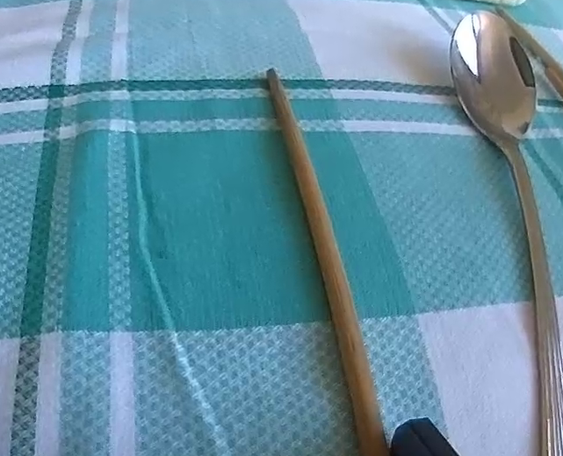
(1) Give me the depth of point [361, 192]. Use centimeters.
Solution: It's 16.4 cm away.
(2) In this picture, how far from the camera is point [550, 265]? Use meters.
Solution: Approximately 0.159 m.
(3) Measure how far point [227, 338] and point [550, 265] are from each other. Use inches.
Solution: I get 4.2 in.
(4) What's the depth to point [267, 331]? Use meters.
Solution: Approximately 0.128 m.
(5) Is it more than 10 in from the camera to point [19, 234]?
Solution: No.
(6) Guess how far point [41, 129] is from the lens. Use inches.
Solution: I'd estimate 6.3 in.
